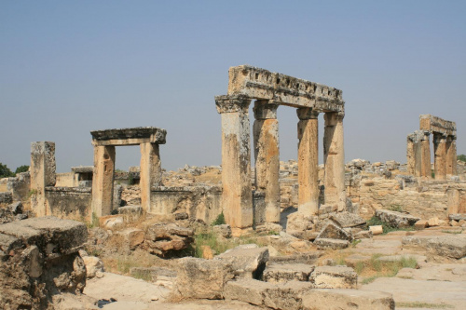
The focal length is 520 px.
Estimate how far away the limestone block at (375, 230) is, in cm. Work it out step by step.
Edge pixels: (368, 230), (383, 230)
Real size ≈ 39.0 cm
Size in the image = 383 - 368 = 15 px
Distance from the camera = focal length · real size / size in the image = 520 · 39.0 / 15 = 1352.0 cm
